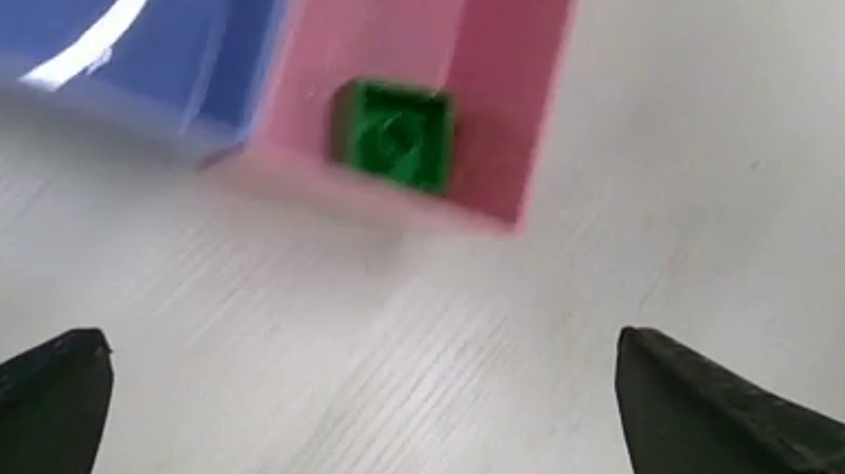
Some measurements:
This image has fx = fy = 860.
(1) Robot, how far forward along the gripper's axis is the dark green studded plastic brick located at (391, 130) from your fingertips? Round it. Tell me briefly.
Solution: Estimated 11 centimetres.
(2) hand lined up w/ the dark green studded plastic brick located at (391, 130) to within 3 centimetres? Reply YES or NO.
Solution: NO
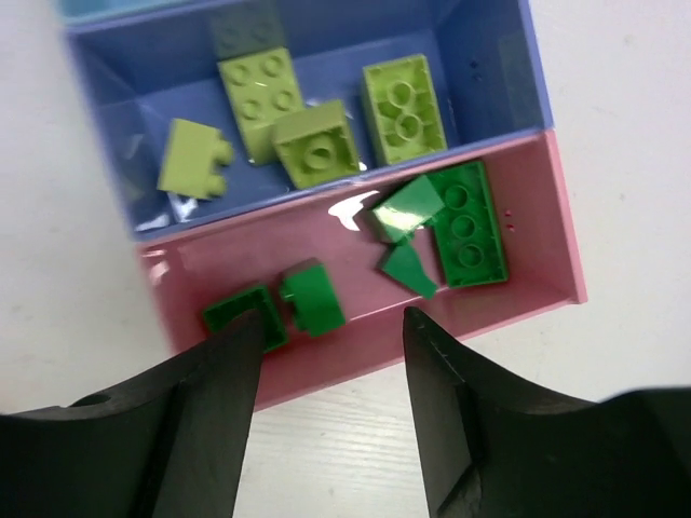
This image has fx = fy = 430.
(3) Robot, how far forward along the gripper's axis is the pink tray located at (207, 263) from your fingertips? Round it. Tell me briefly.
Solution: Estimated 6 centimetres.
